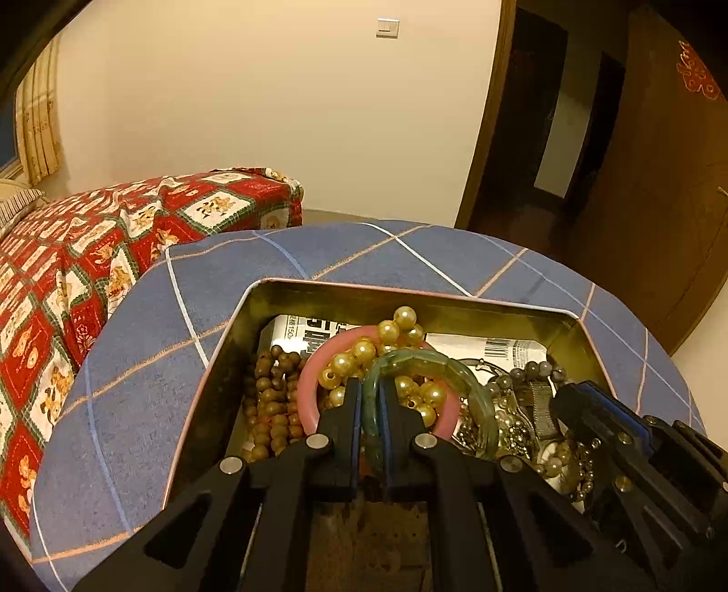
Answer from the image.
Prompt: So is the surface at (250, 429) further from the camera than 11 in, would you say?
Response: No.

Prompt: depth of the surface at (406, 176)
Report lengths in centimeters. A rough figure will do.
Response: 114 cm.

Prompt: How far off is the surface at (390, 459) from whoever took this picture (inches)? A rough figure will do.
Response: 3 in.

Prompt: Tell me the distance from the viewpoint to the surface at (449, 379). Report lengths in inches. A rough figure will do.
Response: 5 in.

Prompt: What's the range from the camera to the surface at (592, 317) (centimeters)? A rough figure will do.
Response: 20 cm.

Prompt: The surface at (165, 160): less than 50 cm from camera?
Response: No.

